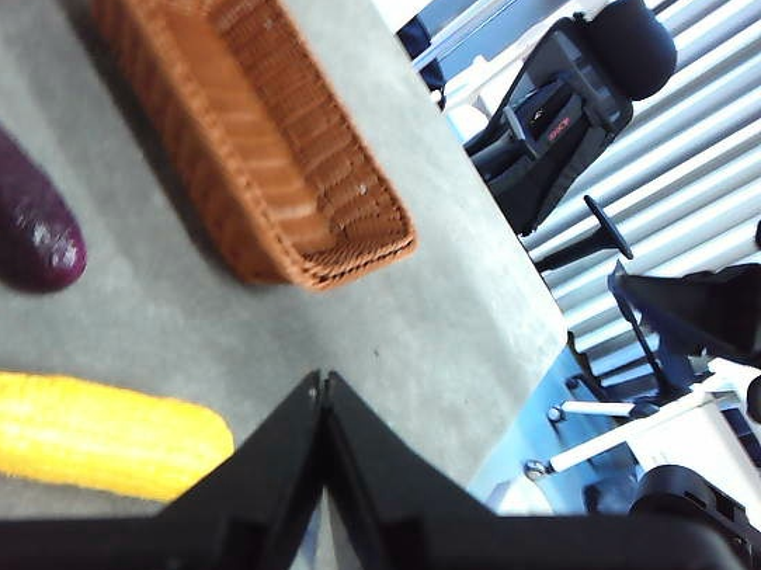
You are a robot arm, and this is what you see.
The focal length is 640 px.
Distance between end-effector fingertips and the basket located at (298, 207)? 38.4 cm.
Gripper needs to face the corn. What's the shift across and up/down? Left by 10.1 cm, down by 7.0 cm.
What's the forward offset of the eggplant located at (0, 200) from the fingertips along the tool axis? 15.5 cm.
How much do the fingers need to go left or right to get in line with the eggplant? Left by 13.9 cm.
how far forward must the claw go to be level with the corn 8.9 cm.
